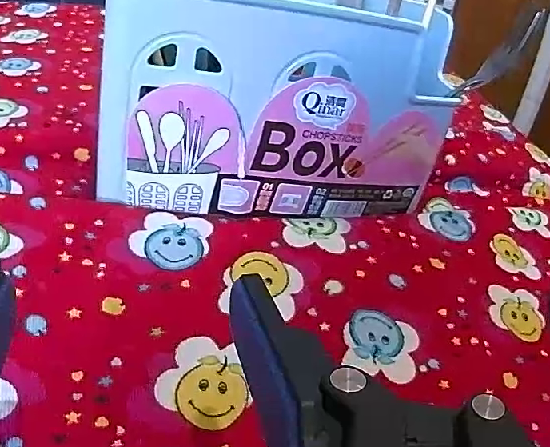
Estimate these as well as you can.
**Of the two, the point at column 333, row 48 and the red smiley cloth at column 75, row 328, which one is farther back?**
I'd go with the point at column 333, row 48.

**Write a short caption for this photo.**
A light blue chopsticks box stands on a bright red cloth with smiling flowers.

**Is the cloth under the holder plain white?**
No, it's red and patterned.

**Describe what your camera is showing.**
Your dark gripper is in the foreground, facing a light blue plastic utensil holder with a pink label on a red cloth patterned with smiley flowers and stars.

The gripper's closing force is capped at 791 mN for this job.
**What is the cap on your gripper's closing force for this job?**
791 mN

